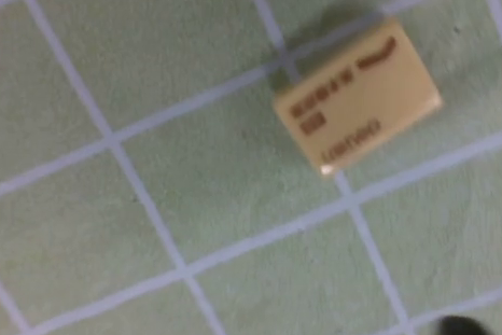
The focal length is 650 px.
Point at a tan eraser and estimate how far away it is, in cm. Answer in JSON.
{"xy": [376, 88], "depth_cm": 15.3}
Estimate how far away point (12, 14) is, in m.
0.16
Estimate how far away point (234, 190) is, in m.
0.18
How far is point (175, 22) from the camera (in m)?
0.16
